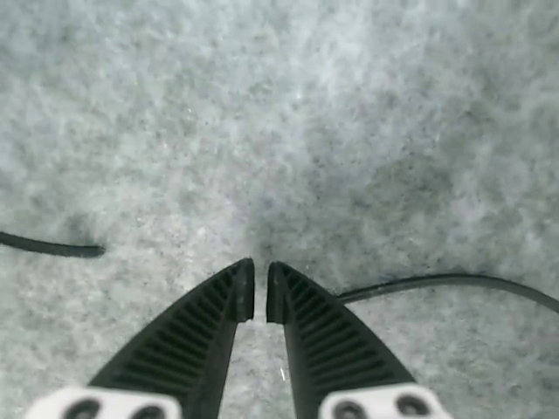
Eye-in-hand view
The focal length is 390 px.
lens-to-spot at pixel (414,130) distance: 11.0 cm
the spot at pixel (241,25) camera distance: 10.0 cm
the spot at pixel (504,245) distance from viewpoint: 12.3 cm
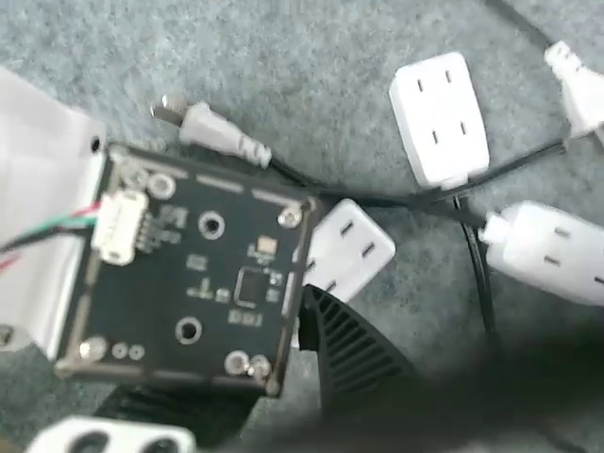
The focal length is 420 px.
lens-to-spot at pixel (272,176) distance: 19.7 cm
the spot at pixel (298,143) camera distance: 19.7 cm
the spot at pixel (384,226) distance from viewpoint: 19.4 cm
